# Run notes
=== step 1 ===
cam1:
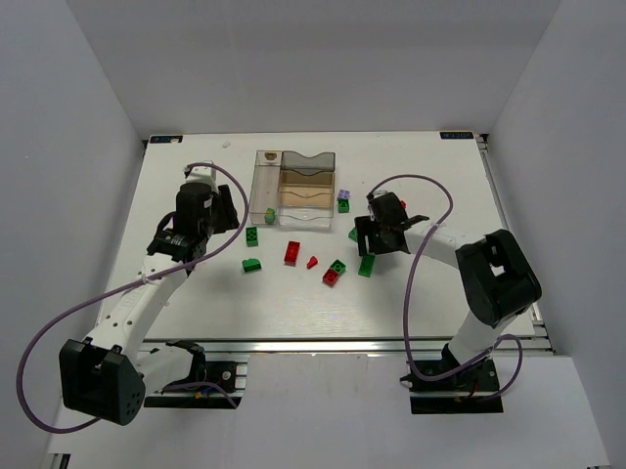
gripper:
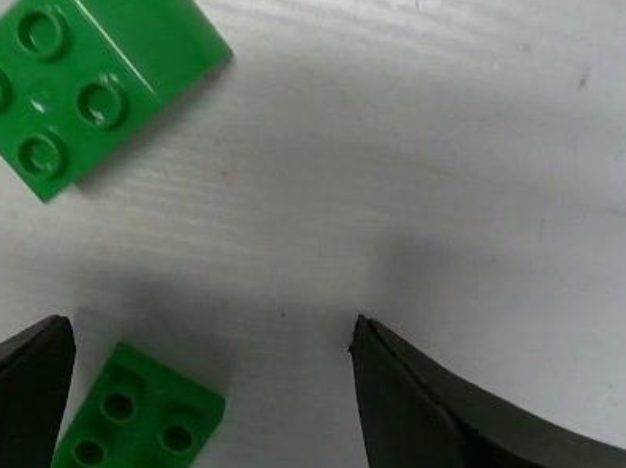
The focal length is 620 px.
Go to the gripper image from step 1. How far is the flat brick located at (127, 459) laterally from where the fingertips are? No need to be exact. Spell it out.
Left two centimetres.
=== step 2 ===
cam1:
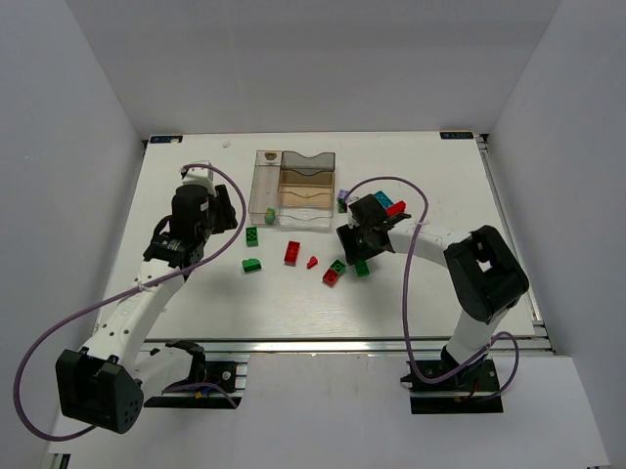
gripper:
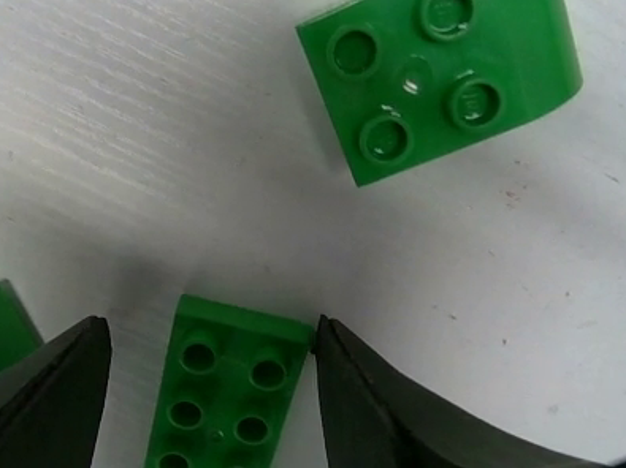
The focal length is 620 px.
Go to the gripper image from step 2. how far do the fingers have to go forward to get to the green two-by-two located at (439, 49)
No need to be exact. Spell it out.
One centimetre.
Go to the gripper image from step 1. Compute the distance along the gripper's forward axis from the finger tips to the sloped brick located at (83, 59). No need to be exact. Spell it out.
Two centimetres.
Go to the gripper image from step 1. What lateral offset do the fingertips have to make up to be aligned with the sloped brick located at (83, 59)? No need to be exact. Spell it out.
Left two centimetres.
